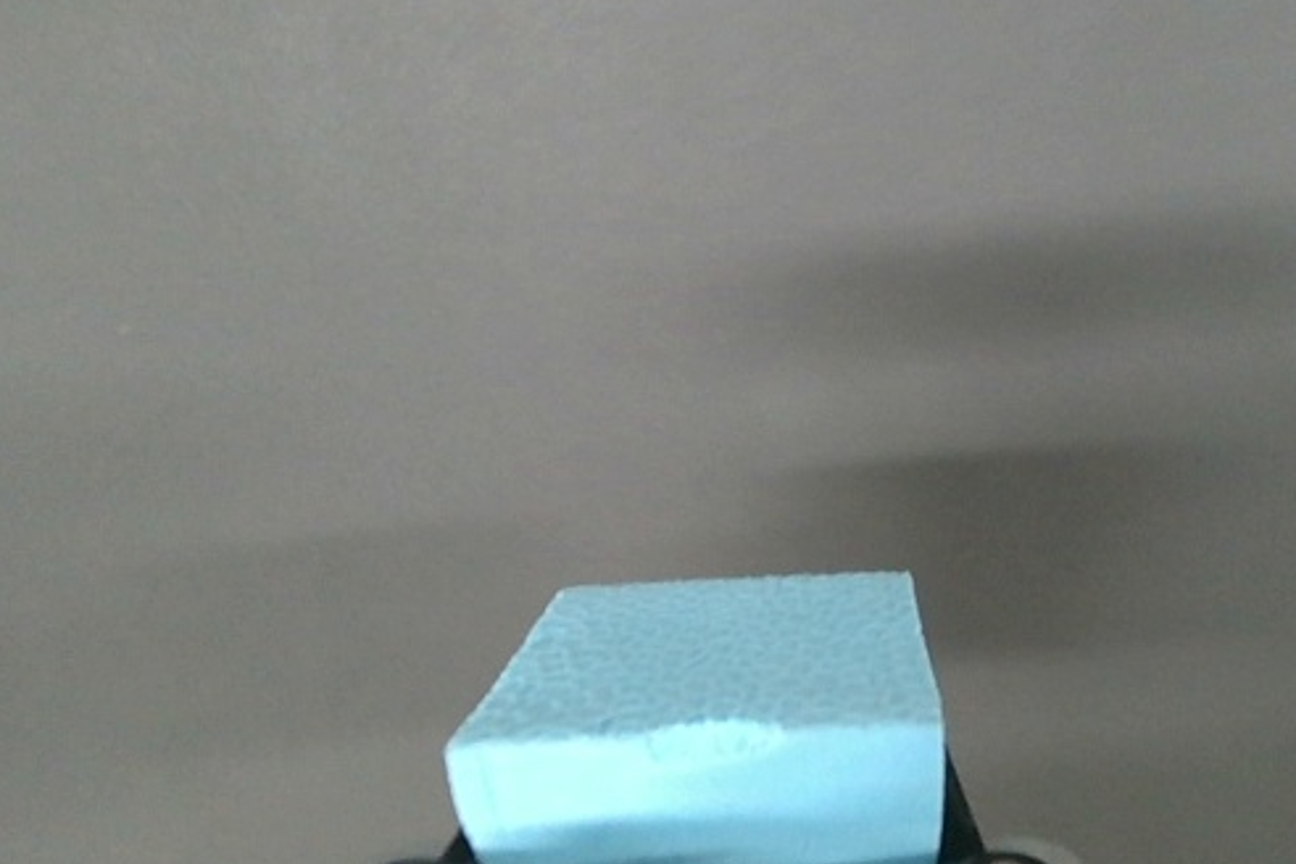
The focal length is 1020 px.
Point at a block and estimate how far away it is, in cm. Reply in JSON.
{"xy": [699, 765], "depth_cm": 12.2}
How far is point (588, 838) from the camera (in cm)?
12.2
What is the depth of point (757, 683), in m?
0.133
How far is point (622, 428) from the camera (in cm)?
30.3
